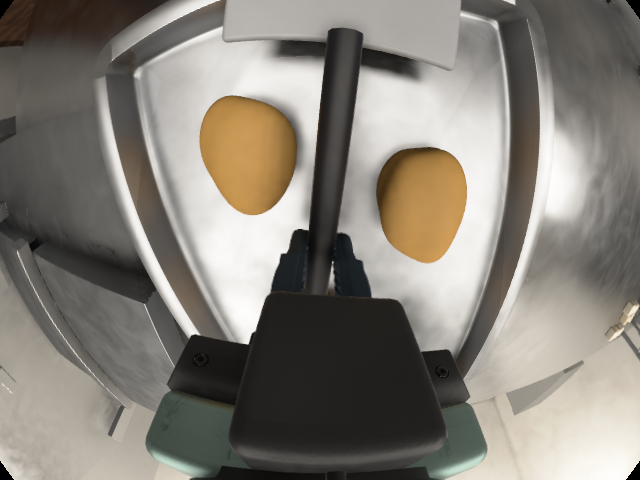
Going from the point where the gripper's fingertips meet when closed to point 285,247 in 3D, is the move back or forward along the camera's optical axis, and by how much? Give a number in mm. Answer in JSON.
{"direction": "forward", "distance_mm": 29}

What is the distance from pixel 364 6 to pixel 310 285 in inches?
6.95

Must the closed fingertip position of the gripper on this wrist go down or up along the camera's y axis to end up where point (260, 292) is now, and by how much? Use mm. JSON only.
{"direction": "down", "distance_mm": 51}

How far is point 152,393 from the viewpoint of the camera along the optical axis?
0.337m

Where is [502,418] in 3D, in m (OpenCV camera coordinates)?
(3.026, 2.959, 2.212)

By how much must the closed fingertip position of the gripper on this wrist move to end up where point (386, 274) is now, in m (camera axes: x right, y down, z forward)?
(0.061, 0.031, 0.041)

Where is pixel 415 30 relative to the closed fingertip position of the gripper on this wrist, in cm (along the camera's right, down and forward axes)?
(5.0, -11.2, -8.7)

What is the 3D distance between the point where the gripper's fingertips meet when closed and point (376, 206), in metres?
0.053

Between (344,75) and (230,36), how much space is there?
6.5 cm

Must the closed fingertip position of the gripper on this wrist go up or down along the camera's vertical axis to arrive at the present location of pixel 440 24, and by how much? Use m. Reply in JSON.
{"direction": "up", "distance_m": 0.119}

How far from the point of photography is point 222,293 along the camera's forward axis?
22.6cm

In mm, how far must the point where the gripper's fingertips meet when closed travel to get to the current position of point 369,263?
59

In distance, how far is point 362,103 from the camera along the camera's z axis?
5.61 inches

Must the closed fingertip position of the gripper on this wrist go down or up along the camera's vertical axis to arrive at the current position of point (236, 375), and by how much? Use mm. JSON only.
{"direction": "down", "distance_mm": 33}

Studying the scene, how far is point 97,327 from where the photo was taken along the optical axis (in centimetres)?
23.4

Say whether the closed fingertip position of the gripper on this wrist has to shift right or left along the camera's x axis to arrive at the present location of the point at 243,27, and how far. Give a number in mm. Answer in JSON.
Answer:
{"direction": "left", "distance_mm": 40}

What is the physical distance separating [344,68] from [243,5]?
6.7cm

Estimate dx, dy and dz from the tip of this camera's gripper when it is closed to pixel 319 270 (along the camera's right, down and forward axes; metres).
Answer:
(-0.001, 0.019, -0.016)

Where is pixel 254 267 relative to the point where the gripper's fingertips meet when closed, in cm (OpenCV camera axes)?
(-6.1, 2.4, 4.0)

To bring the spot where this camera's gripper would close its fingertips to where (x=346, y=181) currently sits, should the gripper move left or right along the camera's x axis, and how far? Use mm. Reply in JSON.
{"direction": "right", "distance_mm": 19}
